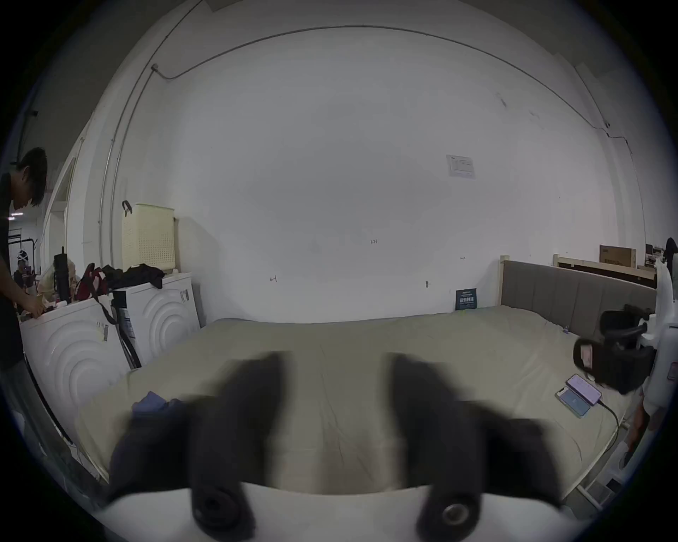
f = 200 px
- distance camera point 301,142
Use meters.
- 1.126 m
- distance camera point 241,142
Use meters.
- 1.133 m
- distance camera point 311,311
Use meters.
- 1.250 m
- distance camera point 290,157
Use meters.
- 1.142 m
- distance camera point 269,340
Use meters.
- 0.913 m
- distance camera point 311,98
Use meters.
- 1.078 m
